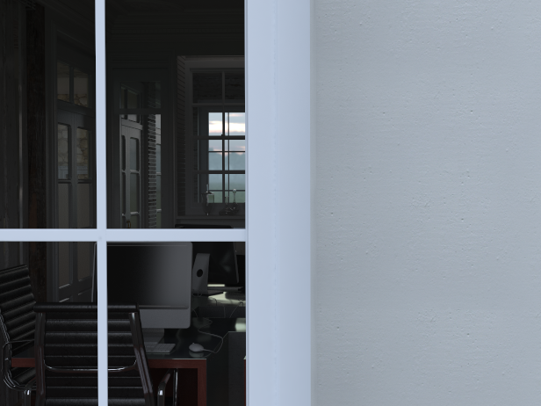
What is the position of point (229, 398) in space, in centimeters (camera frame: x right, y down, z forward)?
(-21, 101, 405)

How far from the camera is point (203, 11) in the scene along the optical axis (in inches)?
264

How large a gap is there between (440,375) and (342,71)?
0.62 meters

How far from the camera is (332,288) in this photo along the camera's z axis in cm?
152

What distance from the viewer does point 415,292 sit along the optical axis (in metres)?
1.50

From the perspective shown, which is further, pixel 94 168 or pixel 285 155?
pixel 94 168

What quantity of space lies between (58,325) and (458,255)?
84.8 inches

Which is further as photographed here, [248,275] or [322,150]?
[322,150]

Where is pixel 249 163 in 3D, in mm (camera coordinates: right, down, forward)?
(-37, -72, 1409)

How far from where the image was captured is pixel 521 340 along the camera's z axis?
1.49 m

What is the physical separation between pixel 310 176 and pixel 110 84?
6160mm

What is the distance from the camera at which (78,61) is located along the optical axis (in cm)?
655

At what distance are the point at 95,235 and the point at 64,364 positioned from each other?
1.97 m

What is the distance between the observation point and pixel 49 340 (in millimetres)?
3233

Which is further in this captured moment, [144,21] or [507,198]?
[144,21]

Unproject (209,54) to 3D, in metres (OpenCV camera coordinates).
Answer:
(-0.55, -1.35, 7.07)

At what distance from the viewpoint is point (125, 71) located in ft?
23.5

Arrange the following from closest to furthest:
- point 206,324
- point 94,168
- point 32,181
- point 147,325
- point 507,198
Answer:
1. point 507,198
2. point 147,325
3. point 206,324
4. point 32,181
5. point 94,168

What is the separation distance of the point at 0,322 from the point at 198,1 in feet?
10.7

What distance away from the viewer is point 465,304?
4.91 ft

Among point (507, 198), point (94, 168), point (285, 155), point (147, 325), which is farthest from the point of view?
point (94, 168)

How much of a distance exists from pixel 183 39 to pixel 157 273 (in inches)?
146

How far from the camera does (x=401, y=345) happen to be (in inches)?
59.5
